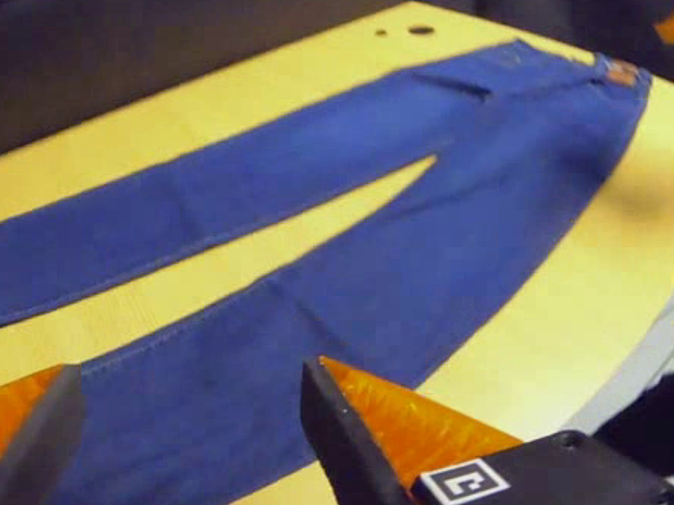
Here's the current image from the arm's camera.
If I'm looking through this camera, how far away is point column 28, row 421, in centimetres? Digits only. 9.1
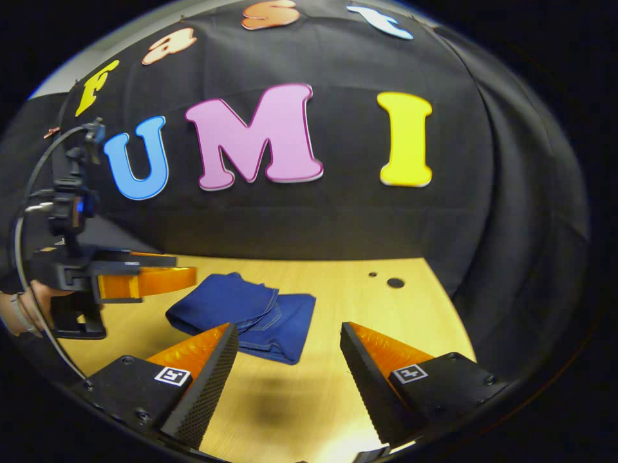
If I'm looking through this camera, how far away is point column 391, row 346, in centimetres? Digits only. 9.7
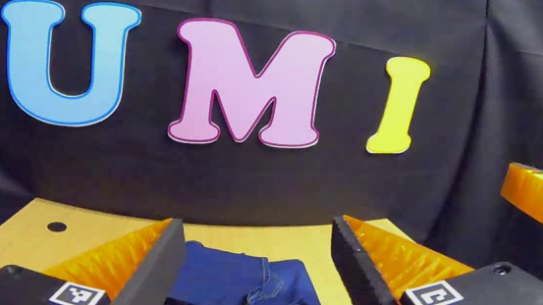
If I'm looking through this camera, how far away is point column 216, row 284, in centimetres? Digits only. 63.2
